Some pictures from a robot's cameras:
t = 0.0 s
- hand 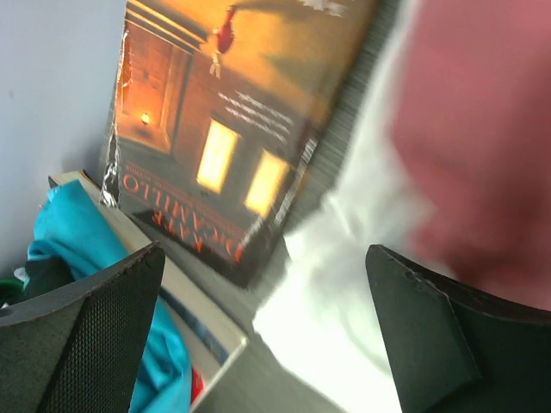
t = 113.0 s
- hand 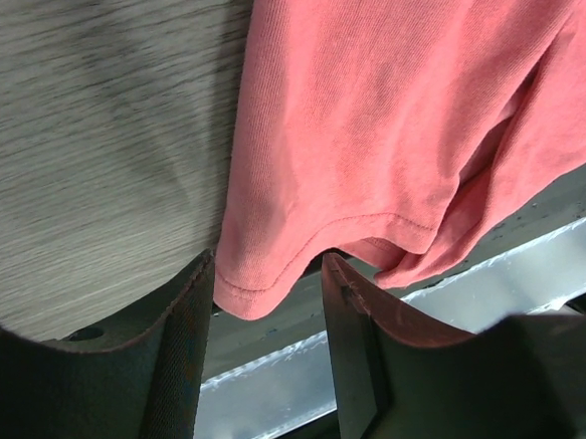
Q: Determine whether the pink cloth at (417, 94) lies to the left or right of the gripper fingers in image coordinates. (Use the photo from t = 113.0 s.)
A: right
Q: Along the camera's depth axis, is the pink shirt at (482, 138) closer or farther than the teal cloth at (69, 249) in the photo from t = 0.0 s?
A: closer
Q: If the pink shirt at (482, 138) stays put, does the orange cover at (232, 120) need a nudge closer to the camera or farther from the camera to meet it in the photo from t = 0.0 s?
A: closer
